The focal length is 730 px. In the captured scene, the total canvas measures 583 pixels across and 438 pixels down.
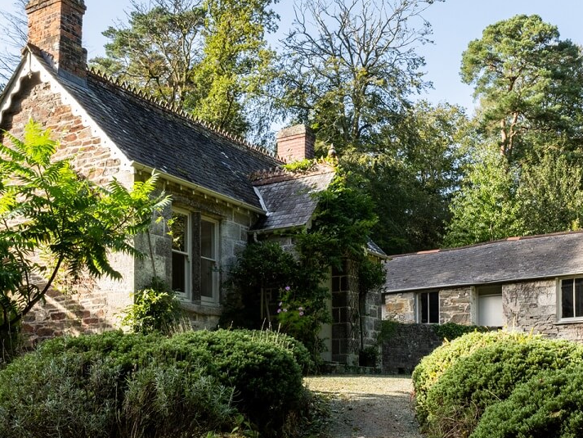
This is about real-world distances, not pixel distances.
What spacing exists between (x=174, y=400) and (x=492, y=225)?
2745 cm

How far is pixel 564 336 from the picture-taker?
20834mm

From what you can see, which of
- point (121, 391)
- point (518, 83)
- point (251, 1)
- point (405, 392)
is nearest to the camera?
point (121, 391)

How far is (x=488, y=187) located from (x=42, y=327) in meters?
22.7

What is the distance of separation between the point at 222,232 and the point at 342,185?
3.00 m

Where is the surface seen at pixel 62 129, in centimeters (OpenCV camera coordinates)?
(-448, -175, 1473)

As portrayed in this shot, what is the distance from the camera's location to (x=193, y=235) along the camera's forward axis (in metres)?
14.8

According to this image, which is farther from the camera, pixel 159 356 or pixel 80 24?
pixel 80 24

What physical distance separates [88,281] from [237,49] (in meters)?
21.3

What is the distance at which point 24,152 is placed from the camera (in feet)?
25.1

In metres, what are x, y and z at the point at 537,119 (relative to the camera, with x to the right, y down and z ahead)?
(13.90, -5.60, 40.38)

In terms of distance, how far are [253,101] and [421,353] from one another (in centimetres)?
1595

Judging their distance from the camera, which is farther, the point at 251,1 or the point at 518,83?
the point at 518,83

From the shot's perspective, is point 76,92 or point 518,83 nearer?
point 76,92

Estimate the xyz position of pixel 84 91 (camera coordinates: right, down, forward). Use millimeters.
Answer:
(-4212, -2609, 15289)

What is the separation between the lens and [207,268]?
1531 centimetres

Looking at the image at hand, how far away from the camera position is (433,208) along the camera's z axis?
116 ft

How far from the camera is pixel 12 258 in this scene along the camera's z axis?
6.70 metres

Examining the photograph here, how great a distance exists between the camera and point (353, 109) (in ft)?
110

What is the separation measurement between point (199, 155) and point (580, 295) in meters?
11.8

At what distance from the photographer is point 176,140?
16852 mm

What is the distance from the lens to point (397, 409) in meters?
11.6

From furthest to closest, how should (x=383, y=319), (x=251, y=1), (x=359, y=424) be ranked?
(x=251, y=1), (x=383, y=319), (x=359, y=424)
